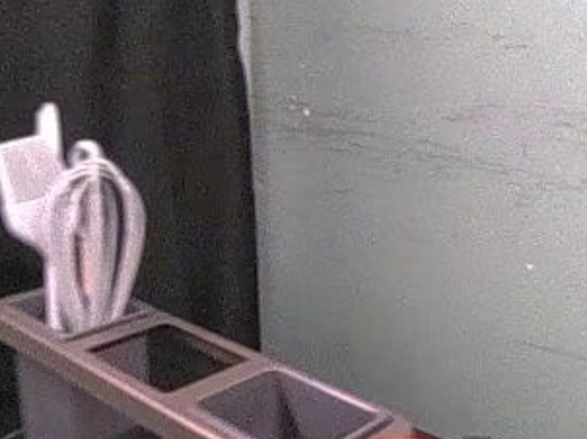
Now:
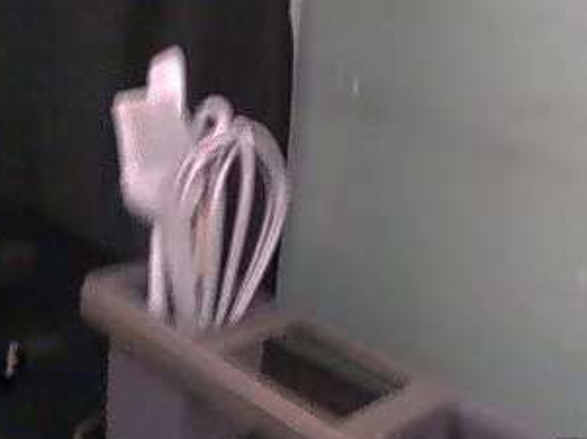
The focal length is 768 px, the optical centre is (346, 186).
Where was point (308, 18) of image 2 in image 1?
[257, 53]
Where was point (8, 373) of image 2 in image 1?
out of view
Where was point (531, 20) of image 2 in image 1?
[452, 31]
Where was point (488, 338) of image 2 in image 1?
[454, 336]
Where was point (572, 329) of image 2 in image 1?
[527, 318]
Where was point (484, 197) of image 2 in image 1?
[433, 202]
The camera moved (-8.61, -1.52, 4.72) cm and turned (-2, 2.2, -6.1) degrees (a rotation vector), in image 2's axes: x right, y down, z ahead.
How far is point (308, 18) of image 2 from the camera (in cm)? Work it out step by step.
Same point in image 1: (257, 53)
Lens distortion: small
Without the rotation = (257, 53) rotated by (2, -2.2, 6.1) degrees = (243, 14)
Parallax in x = 243 - 308 = -65 px
Pixels from centre = 243 - 346 = -103 px
Depth = (focal length * move right - pixels from centre * move ahead) / parallax = (768 * (-8.61) - (-103) * 4.72) / (-65) = (-6612.48 - (-486.16)) / (-65) = -6126.32 / (-65) = 94.3 cm
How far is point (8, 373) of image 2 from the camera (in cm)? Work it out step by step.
Same point in image 1: out of view, so can't triangulate
Depth ≈ 38.8 cm
